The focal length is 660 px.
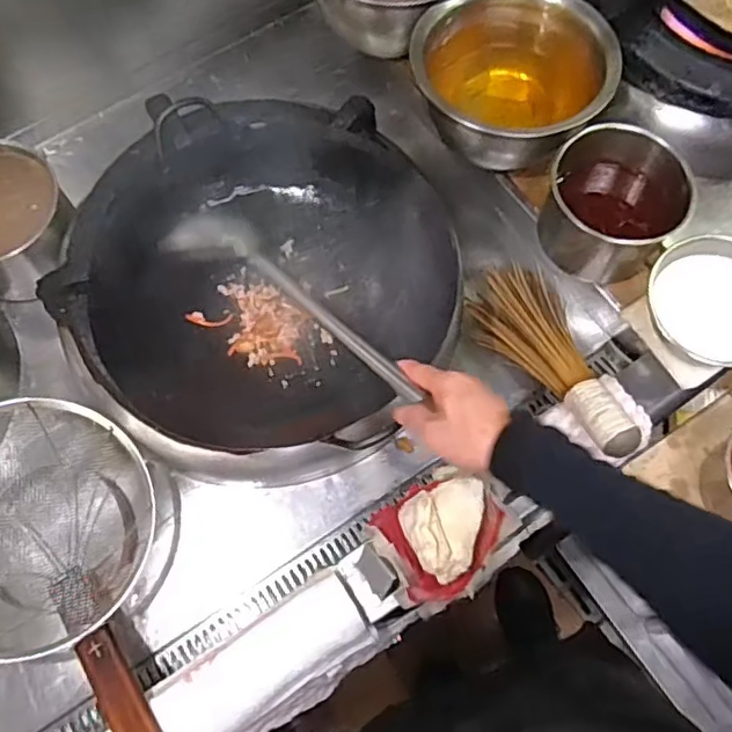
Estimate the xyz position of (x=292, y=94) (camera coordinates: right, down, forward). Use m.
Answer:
(-0.123, -0.453, 1.098)

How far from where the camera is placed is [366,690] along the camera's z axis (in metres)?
1.274

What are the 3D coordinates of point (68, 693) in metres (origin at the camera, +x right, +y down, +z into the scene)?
(-0.356, 0.392, 0.787)

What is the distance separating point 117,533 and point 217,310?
310 millimetres

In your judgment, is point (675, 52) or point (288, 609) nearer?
point (288, 609)

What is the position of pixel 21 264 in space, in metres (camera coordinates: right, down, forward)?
(-0.480, -0.141, 0.917)

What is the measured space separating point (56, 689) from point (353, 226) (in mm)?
682

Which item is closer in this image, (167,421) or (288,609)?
(288,609)

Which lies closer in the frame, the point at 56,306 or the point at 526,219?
the point at 56,306

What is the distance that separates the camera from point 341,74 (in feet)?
3.596

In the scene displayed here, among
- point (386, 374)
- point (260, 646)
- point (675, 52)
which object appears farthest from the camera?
point (675, 52)

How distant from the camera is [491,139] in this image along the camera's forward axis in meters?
0.892

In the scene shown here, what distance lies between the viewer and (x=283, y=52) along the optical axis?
110.5cm

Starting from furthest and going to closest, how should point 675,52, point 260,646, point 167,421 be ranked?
1. point 675,52
2. point 167,421
3. point 260,646

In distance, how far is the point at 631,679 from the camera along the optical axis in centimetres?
70.5

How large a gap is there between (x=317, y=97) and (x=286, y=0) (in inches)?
6.37

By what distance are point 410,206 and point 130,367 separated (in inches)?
15.56

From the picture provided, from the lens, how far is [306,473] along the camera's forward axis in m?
0.860

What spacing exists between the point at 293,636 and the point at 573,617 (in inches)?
35.15

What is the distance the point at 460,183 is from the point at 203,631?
73.6 centimetres

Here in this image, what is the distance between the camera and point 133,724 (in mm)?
678

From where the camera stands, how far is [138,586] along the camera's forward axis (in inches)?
32.37

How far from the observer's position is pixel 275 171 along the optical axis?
892mm
